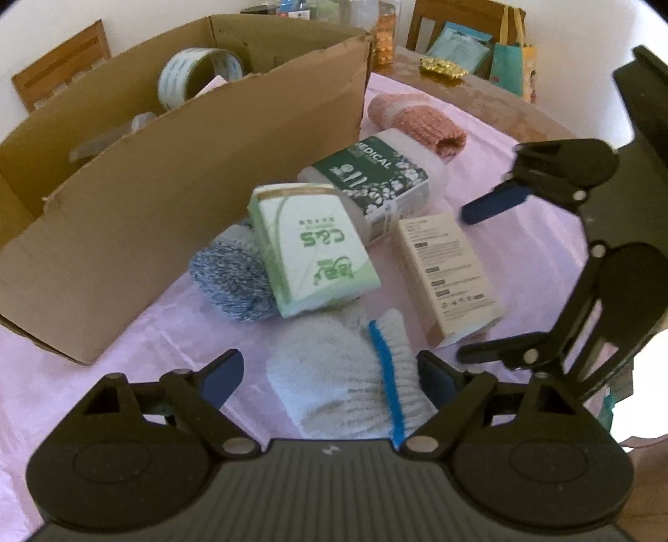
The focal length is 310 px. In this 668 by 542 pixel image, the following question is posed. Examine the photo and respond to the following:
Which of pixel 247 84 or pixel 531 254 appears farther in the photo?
pixel 531 254

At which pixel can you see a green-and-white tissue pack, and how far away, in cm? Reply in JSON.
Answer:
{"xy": [309, 250], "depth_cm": 13.8}

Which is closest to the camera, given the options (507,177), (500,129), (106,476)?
(106,476)

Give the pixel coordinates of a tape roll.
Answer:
(196, 75)

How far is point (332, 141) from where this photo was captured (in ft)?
0.752

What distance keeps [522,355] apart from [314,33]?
0.274 m

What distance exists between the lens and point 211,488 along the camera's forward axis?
0.142ft

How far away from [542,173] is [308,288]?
16.4cm

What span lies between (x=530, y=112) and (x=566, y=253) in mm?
280

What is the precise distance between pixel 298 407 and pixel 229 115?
143 millimetres

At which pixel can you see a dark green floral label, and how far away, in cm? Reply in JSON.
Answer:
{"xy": [376, 184], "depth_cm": 17.7}

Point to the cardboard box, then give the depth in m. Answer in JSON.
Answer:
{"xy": [167, 188], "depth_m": 0.136}

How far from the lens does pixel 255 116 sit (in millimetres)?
150

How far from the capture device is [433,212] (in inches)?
8.66

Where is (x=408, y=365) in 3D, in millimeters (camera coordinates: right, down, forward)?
(32, 35, 124)

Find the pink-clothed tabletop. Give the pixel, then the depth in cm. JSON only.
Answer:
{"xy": [125, 355], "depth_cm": 16.3}

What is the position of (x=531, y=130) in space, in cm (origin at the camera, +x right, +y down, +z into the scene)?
(26.1, -19.7, 30.8)

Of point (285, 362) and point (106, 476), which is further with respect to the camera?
point (285, 362)

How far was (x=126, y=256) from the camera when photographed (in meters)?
0.140

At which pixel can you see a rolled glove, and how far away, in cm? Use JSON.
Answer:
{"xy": [355, 375], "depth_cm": 12.1}

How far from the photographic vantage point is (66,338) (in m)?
0.129

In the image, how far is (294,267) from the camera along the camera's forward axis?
132 mm

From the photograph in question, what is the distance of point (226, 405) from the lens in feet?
0.500
